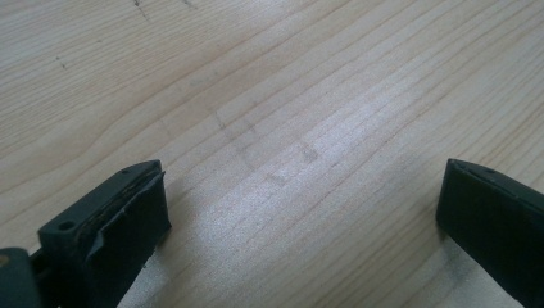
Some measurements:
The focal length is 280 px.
Tell me the distance from the viewpoint to the spot at (8, 112). [millimeters]
That's 115 millimeters.
Tell me the distance from the viewpoint to the spot at (444, 259). [millimeters]
That's 94 millimeters.
Tell me the distance from the viewpoint to the spot at (427, 230). [millimeters]
That's 97 millimeters.
Tell me the distance from the viewpoint to the spot at (300, 13). [millimeters]
That's 134 millimeters.
Tell me the distance from the viewpoint to the spot at (113, 168). [millimeters]
That's 106 millimeters.
Tell me the distance from the viewpoint to the spot at (334, 245). [millimeters]
That's 96 millimeters.
